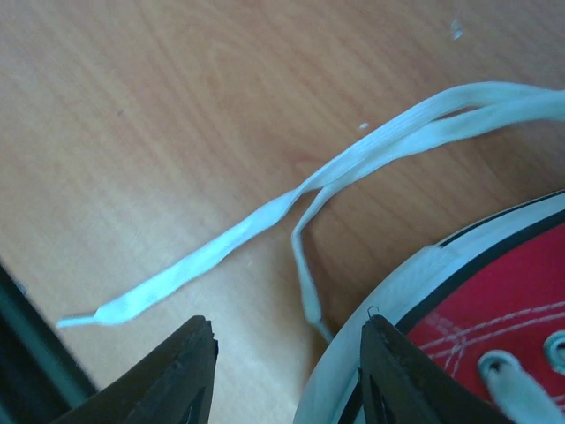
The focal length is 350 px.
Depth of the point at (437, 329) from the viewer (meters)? 0.096
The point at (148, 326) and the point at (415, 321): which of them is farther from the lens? point at (148, 326)
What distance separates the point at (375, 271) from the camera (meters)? 0.133
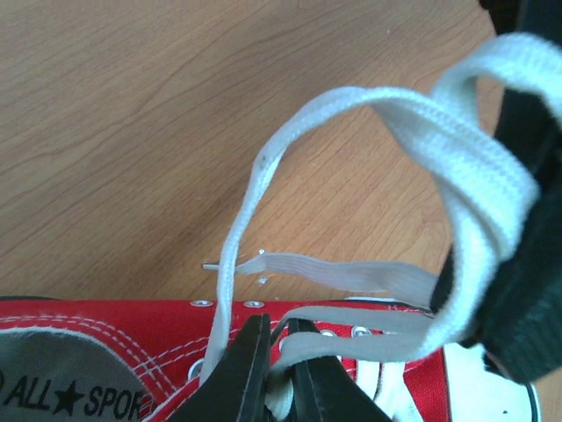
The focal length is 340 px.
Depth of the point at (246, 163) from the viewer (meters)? 0.205
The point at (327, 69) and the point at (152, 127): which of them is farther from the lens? point at (327, 69)
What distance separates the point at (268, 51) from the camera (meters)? 0.247
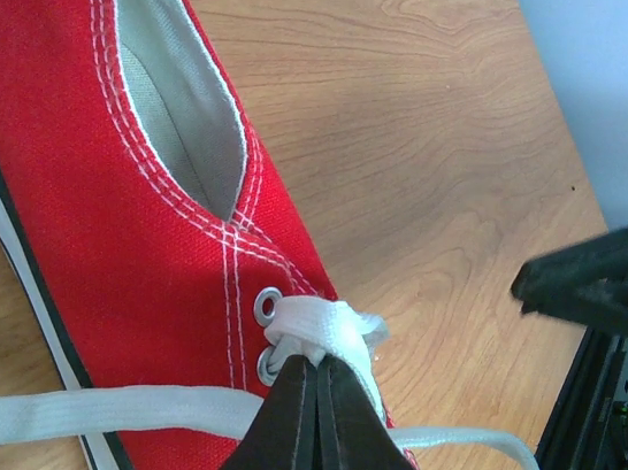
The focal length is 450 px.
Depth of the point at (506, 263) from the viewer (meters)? 0.342
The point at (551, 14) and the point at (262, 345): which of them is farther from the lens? point at (551, 14)
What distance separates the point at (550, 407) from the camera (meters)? 0.334
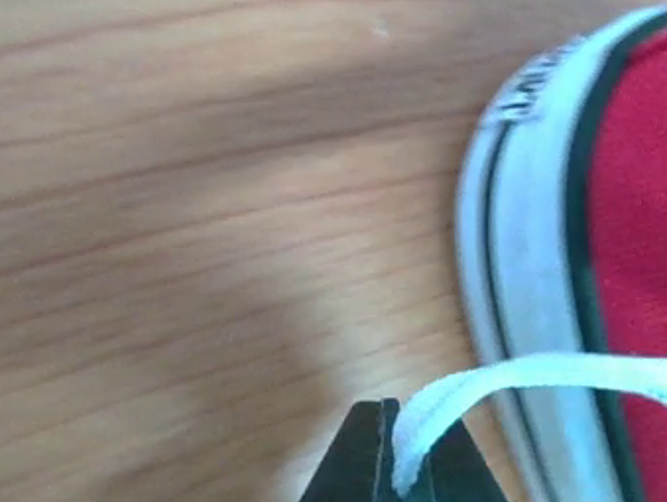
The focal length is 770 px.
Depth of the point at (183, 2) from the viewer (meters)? 0.100
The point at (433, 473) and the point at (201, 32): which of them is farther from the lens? point at (201, 32)
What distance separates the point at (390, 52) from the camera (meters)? 0.112
